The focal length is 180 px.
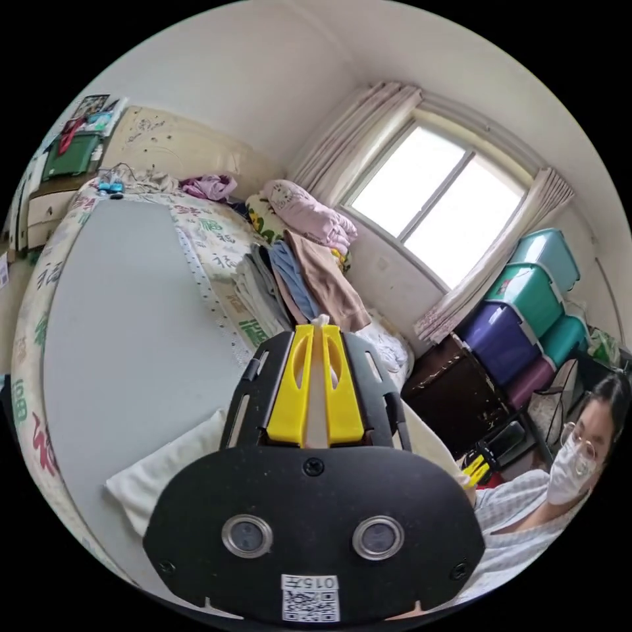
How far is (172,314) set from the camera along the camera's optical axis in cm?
44.1

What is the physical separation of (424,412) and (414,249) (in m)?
1.664

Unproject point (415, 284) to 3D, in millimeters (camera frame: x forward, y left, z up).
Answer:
(1702, -986, 376)

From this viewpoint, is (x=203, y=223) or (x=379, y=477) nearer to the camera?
(x=379, y=477)

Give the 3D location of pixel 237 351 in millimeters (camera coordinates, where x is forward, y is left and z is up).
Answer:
(518, 239, -88)

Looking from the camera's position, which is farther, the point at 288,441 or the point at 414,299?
the point at 414,299

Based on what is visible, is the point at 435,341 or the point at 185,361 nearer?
the point at 185,361

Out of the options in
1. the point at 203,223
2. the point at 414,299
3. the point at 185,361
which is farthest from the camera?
the point at 414,299

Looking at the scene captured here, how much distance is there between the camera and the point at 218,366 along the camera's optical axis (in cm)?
42.7

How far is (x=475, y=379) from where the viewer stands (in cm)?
91.5

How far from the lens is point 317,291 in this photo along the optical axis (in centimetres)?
65.5

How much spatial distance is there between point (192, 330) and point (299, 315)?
0.361 meters

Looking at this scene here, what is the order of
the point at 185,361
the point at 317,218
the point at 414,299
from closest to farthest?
the point at 185,361
the point at 317,218
the point at 414,299

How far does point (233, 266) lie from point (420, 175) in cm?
236.1

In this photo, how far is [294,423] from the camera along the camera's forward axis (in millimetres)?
64

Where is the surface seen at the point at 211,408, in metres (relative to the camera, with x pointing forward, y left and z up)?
(0.338, 0.232, -0.189)

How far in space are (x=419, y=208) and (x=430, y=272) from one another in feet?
2.713

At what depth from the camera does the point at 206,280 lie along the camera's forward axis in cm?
65.5

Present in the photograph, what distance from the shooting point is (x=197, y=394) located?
34.1 cm

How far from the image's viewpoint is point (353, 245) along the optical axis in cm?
193.9

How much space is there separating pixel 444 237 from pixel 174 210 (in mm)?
2496

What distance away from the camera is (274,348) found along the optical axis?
99 millimetres

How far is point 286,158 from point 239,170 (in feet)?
2.470
